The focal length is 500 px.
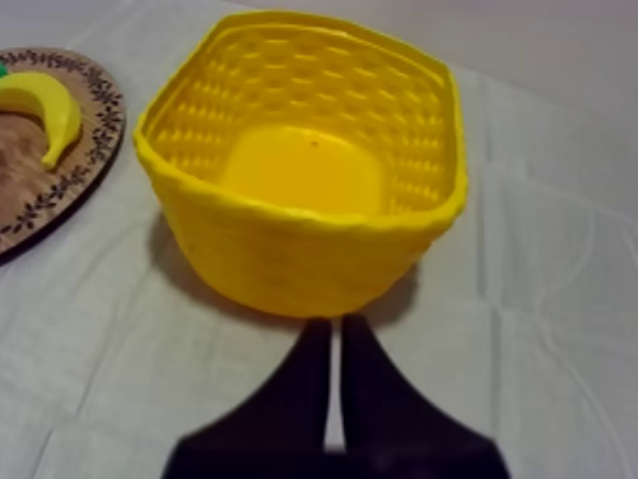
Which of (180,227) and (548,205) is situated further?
(548,205)

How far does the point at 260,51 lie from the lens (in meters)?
0.370

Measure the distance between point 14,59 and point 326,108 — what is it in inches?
13.32

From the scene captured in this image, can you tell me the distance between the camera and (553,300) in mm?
356

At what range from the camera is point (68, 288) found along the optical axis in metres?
0.286

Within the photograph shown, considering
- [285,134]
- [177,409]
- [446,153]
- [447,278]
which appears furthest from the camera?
[285,134]

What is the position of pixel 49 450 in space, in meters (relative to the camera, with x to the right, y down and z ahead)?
(-0.146, 0.111, 0.218)

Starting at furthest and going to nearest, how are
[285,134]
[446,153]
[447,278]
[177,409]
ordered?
[285,134] → [447,278] → [446,153] → [177,409]

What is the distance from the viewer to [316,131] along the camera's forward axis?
0.423 metres

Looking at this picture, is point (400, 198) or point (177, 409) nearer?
point (177, 409)

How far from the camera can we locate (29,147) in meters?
0.357

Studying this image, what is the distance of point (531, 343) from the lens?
1.062ft

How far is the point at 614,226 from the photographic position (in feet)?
1.431

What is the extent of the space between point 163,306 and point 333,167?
0.183 m

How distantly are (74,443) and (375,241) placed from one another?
190mm

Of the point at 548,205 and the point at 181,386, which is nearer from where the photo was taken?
the point at 181,386

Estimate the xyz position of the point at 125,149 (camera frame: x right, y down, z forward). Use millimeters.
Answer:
(-158, -73, 377)

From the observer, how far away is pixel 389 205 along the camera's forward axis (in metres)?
0.371

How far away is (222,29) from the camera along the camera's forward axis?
331mm

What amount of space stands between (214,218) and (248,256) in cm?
2.8

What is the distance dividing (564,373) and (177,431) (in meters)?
0.258

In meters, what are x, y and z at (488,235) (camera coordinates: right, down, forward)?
(0.138, -0.004, 0.389)

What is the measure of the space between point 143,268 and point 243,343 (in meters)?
0.084
